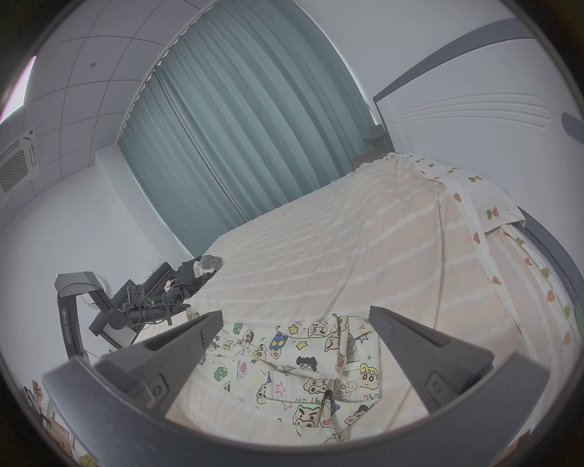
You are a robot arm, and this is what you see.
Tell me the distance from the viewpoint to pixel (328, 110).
120.2 cm.
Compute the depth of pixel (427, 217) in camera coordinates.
29.0 cm.
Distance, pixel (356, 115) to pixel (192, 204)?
232.3 cm.
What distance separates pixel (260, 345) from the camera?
33.9 cm.
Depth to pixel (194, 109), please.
131.1 cm.
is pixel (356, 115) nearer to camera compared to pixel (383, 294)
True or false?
False.
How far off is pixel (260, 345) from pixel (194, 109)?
218.3 cm.
